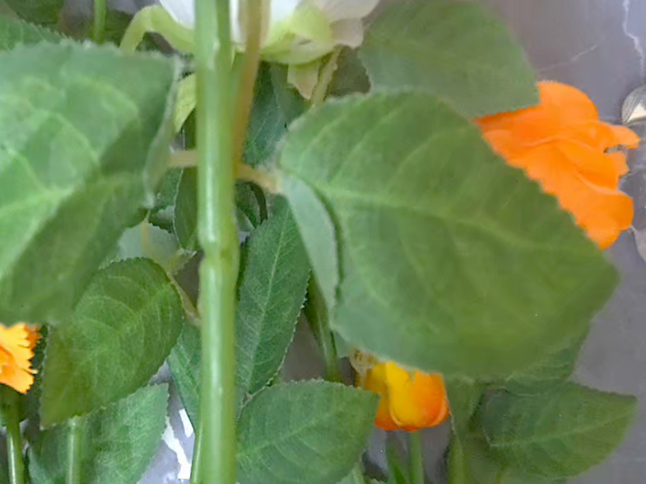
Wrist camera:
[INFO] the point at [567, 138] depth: 7.4 inches
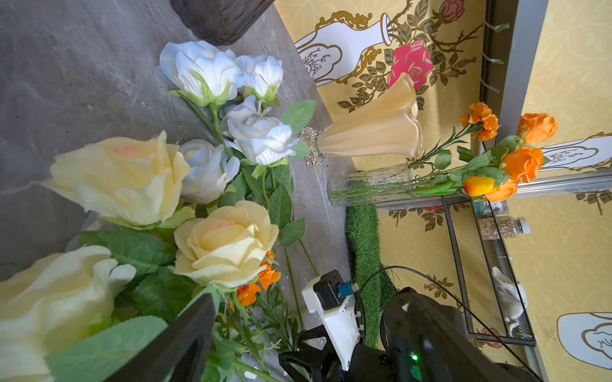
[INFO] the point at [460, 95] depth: 22.8 inches
